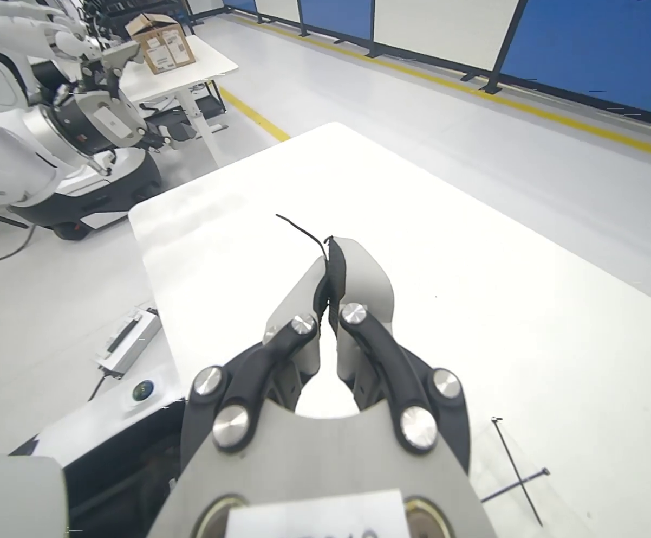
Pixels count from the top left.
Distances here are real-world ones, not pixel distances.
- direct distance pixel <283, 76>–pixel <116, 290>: 225.4 centimetres
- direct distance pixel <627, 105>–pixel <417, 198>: 183.9 centimetres
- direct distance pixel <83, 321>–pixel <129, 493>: 91.2 centimetres
